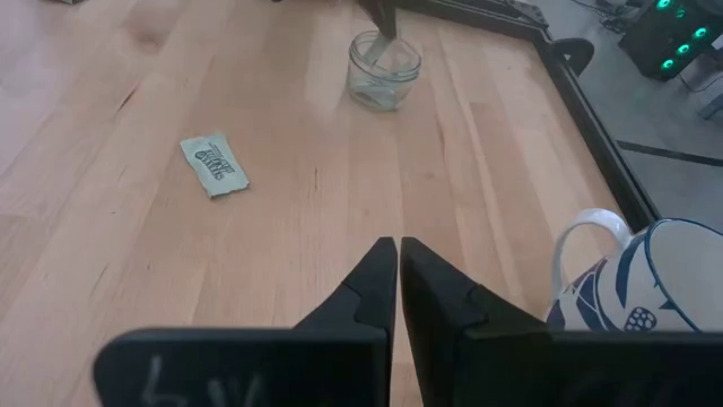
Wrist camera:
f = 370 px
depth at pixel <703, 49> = 2.737 m
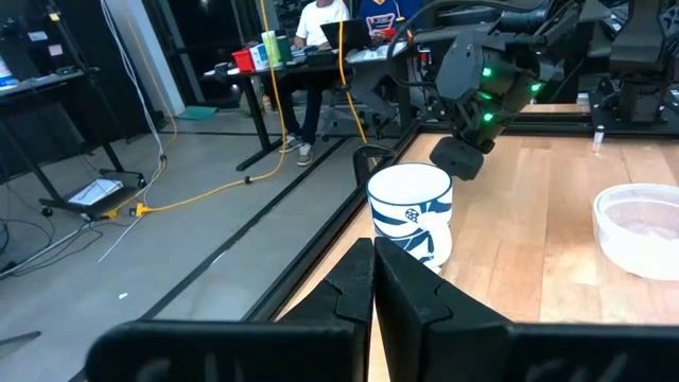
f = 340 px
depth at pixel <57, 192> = 3.032 m
